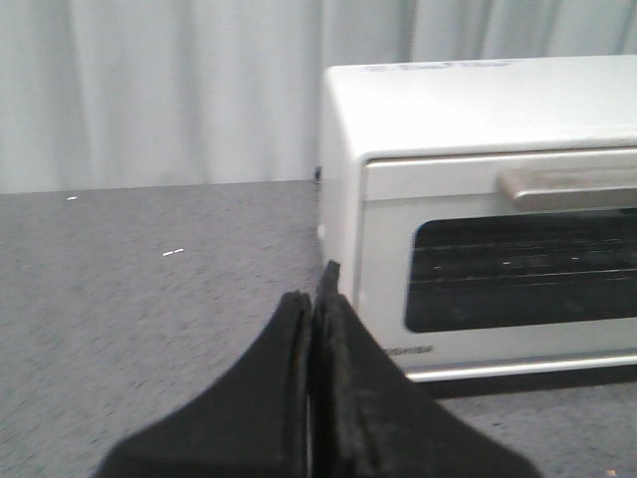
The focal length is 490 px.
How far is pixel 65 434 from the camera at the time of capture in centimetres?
34.4

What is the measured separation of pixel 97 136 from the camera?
2.150 feet

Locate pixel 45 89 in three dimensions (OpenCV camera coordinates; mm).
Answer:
(-345, -161, 621)

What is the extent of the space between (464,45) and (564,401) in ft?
1.434

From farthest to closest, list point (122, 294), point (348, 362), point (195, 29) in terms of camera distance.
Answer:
point (195, 29)
point (122, 294)
point (348, 362)

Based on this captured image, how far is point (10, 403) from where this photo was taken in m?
0.369

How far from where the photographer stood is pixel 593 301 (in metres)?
0.339

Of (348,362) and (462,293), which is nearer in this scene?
(348,362)

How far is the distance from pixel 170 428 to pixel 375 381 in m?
0.032

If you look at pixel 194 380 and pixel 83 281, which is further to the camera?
pixel 83 281

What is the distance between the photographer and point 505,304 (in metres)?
0.330

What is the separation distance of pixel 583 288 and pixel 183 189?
51.9 cm

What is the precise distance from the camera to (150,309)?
0.462 metres

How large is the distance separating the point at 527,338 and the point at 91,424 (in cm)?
31.4

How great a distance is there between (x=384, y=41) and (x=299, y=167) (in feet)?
0.673

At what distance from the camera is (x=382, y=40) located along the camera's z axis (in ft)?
2.014

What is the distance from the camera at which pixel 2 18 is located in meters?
0.579

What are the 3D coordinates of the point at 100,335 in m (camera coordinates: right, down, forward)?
(-0.193, 0.104, 0.433)

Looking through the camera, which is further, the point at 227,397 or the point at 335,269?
the point at 335,269

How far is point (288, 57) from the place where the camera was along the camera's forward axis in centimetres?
62.5

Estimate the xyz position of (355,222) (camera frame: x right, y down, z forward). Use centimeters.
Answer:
(2.1, 0.3, 27.9)

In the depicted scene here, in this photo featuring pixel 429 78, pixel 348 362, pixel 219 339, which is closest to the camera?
pixel 348 362

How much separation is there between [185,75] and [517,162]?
0.478 m
